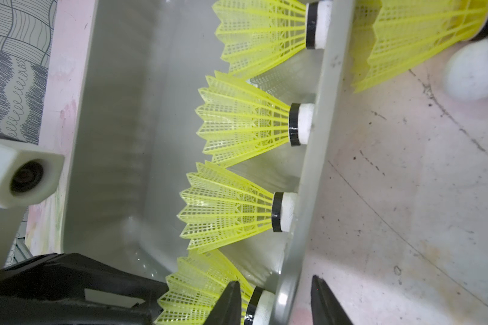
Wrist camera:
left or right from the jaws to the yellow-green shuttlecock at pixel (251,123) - Left.
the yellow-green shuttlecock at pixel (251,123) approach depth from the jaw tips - 6.5 cm.
